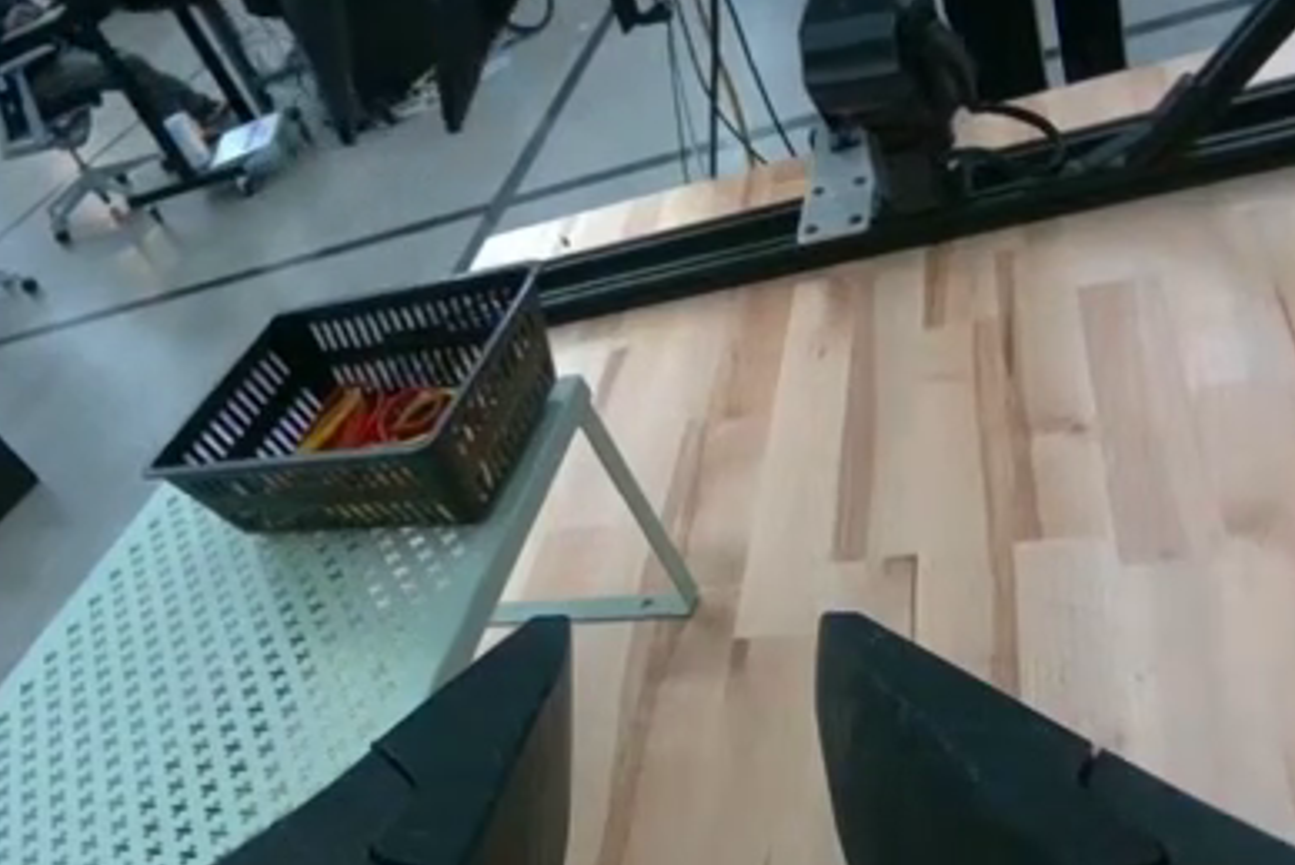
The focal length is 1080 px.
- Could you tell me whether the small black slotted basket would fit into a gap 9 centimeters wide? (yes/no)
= No
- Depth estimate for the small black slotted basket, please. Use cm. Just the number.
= 48.2
